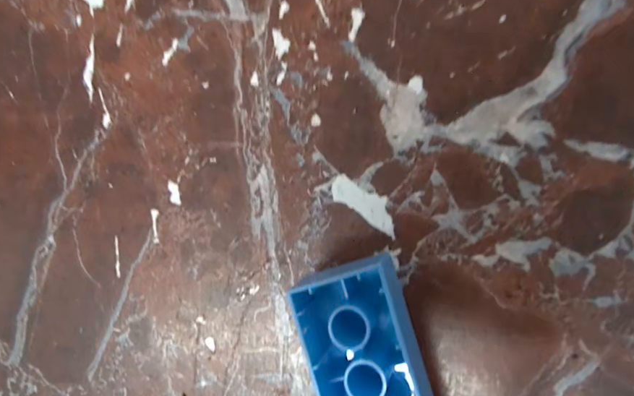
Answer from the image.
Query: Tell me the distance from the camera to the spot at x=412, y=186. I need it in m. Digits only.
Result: 0.165
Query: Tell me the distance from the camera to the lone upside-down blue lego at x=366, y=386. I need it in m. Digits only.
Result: 0.154
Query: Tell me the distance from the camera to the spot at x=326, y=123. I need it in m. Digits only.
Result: 0.171
